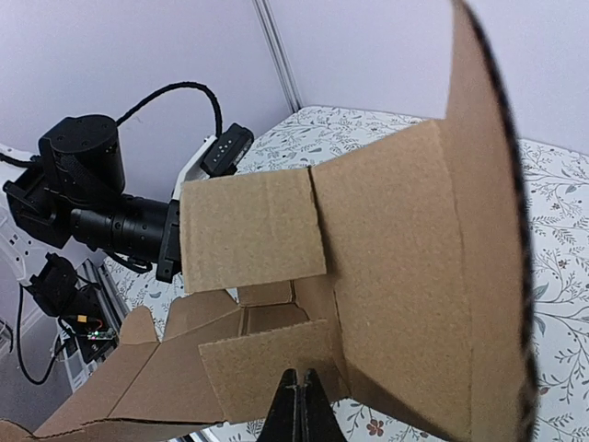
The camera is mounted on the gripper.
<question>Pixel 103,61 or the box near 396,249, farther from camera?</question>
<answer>Pixel 103,61</answer>
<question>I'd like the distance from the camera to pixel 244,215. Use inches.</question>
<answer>4.1 inches</answer>
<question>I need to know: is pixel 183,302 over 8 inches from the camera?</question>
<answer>Yes</answer>
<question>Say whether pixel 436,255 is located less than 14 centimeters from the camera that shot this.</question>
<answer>Yes</answer>
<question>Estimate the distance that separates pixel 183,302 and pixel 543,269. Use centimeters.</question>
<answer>42.3 centimeters</answer>
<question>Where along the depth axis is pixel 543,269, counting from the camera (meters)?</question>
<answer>0.306 meters</answer>
